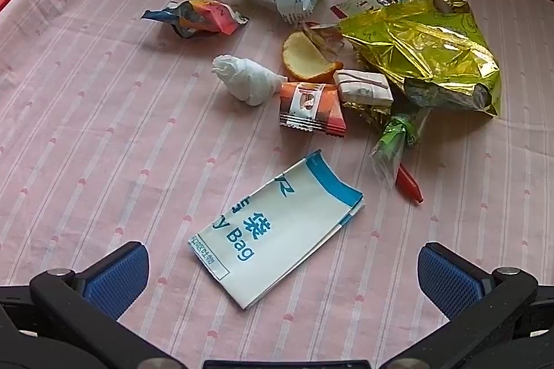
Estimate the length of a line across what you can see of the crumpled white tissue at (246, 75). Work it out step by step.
True size: about 3.4 cm
Edges: (235, 98), (254, 61)
Apparent size = sqrt((254 - 235)^2 + (98 - 61)^2) = 42 px
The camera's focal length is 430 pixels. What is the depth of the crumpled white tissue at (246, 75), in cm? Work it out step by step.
Distance = focal length * true size / apparent size = 430 * 3.4 / 42 = 34.8 cm
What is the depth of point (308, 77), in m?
0.352
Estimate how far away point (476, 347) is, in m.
0.064
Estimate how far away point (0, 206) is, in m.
0.277
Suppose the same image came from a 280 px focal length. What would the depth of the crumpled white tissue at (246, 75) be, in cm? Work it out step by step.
Distance = focal length * true size / apparent size = 280 * 3.4 / 42 = 22.7 cm
